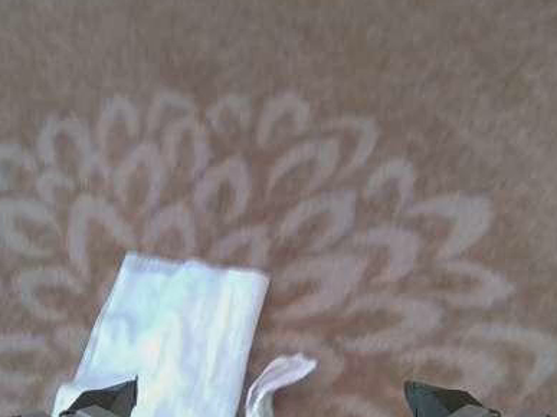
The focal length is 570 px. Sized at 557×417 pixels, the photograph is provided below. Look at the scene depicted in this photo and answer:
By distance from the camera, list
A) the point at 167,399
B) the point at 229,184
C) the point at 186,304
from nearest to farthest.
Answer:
the point at 167,399, the point at 186,304, the point at 229,184

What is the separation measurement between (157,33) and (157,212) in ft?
0.601

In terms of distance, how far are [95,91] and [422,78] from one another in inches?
9.87

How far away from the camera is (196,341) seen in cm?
31.2

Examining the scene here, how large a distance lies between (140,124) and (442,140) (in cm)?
21.8

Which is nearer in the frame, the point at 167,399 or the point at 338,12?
the point at 167,399

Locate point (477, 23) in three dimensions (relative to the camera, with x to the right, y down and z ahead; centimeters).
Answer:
(15.7, -14.6, 47.3)

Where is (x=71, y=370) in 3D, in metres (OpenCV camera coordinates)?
(-0.121, 0.094, 0.315)

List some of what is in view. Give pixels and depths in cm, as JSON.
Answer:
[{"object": "crumpled paper", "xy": [167, 340], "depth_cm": 31.5}]

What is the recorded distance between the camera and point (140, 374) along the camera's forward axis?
0.304m

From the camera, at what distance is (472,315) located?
32.9cm

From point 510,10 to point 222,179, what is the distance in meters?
0.278

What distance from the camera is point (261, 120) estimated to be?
422mm

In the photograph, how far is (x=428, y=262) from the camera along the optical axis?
351 mm

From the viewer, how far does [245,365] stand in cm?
30.7

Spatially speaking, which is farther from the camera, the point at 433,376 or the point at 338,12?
the point at 338,12

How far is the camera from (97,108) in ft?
1.427

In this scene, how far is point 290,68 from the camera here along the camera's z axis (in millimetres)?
453
